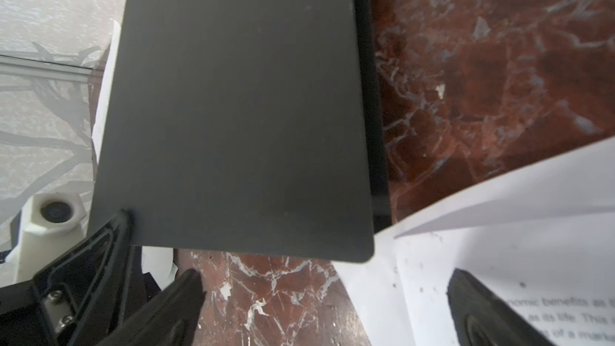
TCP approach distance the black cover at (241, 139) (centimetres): 6.8
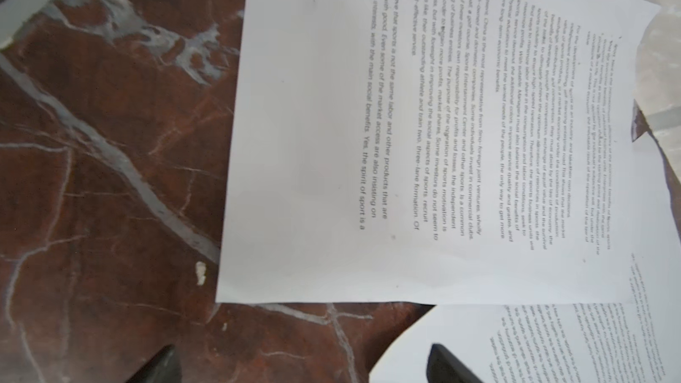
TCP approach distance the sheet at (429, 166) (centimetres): 8.3
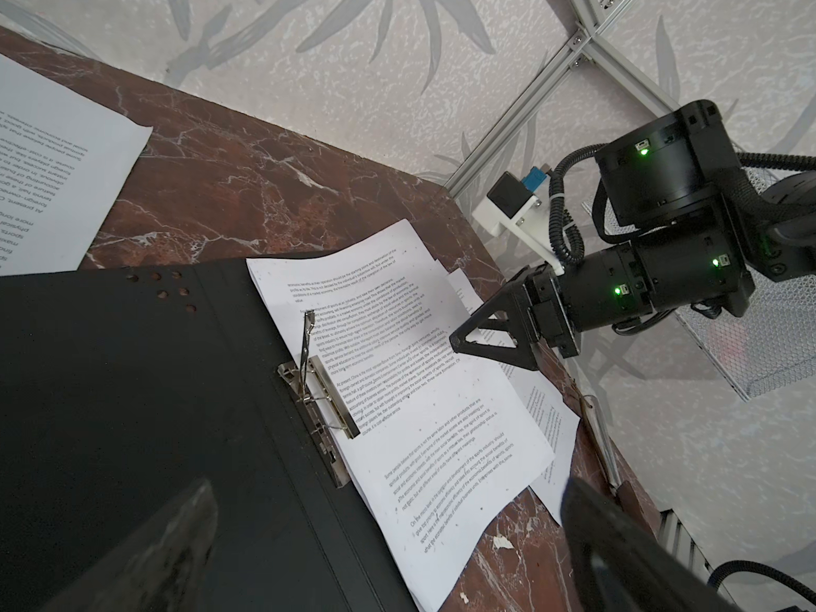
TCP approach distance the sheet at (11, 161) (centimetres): 20.7
